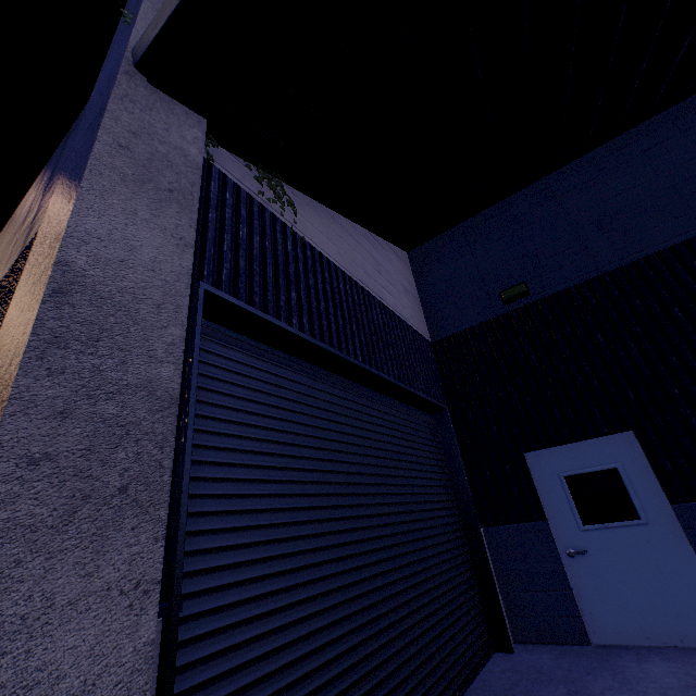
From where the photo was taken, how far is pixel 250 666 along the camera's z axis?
6.89 feet

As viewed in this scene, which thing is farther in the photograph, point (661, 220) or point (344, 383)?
point (661, 220)

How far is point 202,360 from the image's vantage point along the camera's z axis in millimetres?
2635

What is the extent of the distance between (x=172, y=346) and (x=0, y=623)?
1281mm

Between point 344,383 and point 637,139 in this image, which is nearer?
point 344,383

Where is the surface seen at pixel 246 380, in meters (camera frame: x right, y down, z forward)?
(-0.85, 0.27, 2.92)

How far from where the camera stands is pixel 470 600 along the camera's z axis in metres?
4.82

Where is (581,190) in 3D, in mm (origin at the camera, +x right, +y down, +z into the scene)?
(4365, -2940, 6512)

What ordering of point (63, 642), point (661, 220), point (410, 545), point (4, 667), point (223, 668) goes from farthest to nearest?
point (661, 220), point (410, 545), point (223, 668), point (63, 642), point (4, 667)

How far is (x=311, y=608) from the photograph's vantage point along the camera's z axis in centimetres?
262

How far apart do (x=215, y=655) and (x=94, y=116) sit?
3617mm

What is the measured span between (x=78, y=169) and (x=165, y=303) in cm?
102

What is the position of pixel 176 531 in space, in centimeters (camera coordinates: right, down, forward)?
(-89, 95, 181)

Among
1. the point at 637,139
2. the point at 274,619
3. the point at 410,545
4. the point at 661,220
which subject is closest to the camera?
the point at 274,619

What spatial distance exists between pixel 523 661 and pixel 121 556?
534cm

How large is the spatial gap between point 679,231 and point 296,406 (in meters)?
6.50

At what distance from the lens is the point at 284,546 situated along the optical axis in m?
2.62

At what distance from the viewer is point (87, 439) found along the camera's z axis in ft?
4.99

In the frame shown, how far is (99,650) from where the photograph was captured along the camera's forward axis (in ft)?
4.28

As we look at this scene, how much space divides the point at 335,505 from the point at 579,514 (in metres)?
4.13

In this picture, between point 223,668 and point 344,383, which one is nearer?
point 223,668

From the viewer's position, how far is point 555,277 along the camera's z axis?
6293mm

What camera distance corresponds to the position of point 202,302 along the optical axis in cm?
250
